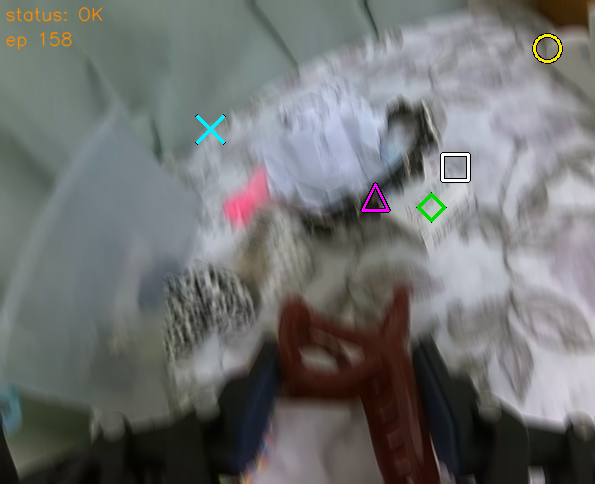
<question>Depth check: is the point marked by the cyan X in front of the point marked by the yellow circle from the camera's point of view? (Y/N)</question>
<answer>N</answer>
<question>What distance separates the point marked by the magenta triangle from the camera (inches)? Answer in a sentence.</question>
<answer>It's roughly 7.3 inches from the lens.</answer>
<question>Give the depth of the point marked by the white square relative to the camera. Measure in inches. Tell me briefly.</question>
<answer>About 8.0 inches from the camera.</answer>
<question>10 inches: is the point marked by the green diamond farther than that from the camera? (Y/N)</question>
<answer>N</answer>
